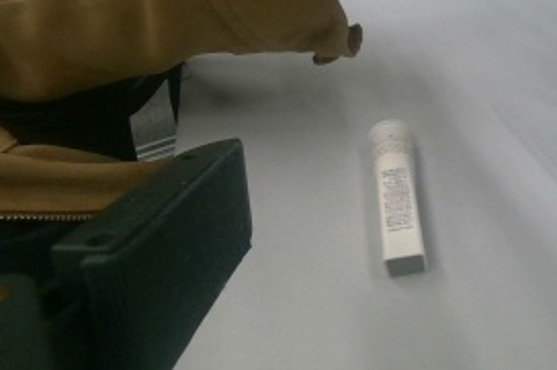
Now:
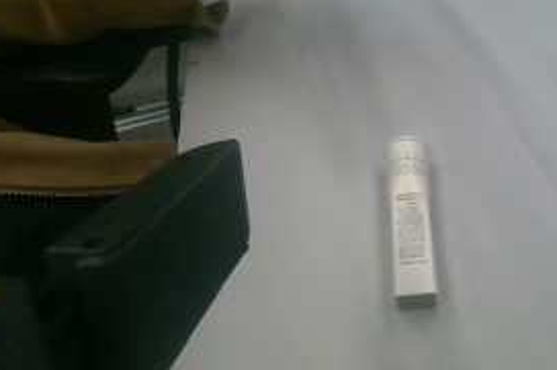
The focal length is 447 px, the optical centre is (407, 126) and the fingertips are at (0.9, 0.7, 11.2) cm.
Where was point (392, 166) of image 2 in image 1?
[377, 147]
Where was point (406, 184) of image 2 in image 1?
[391, 162]
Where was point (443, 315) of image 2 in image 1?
[431, 277]
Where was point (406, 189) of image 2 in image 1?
[391, 165]
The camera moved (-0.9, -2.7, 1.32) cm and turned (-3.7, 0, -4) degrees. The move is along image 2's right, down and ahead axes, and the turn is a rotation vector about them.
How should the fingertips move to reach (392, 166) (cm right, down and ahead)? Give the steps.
In image 1: (377, 147)
Lens distortion: small
With the camera's turn undone = (377, 147) rotated by (3.7, 0, 4) degrees = (377, 116)
Disparity in y = 116 − 166 = -50 px
Pixels from centre = 116 − 126 = -10 px
Depth = (focal length × move down − pixels from centre × move ahead) / disparity = (447 × (-2.7) − (-10) × 1.32) / (-50) = (-1206.9 − (-13.2)) / (-50) = -1193.7 / (-50) = 23.9 cm
Right of the camera = (x − centre x) × depth / focal length = (392 − 407) × 23.9 / 447 = -0.8 cm
Down from the camera = (y − centre y) × depth / focal length = (166 − 126) × 23.9 / 447 = 2.1 cm
From the fingertips = (right, down, depth) − fingertips = (-0.8, 2.1, 23.9) − (0.9, 0.7, 11.2) = (-1.7, 1.4, 12.7) cm
Would the fingertips close on that exact spot? no
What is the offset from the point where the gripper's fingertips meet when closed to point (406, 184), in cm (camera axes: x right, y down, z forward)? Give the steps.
In image 1: (391, 162)
Lens distortion: small
With the camera's turn undone = (391, 162) rotated by (3.7, 0, 4) degrees = (390, 132)
Disparity in y = 132 − 184 = -52 px
Pixels from centre = 132 − 126 = 6 px
Depth = (focal length × move down − pixels from centre × move ahead) / disparity = (447 × (-2.7) − 6 × 1.32) / (-52) = (-1206.9 − 7.92) / (-52) = -1214.82 / (-52) = 23.4 cm
Right of the camera = (x − centre x) × depth / focal length = (406 − 407) × 23.4 / 447 = -0.1 cm
Down from the camera = (y − centre y) × depth / focal length = (184 − 126) × 23.4 / 447 = 3.0 cm
From the fingertips = (right, down, depth) − fingertips = (-0.1, 3.0, 23.4) − (0.9, 0.7, 11.2) = (-1.0, 2.3, 12.2) cm
Would the fingertips close on that exact spot? no
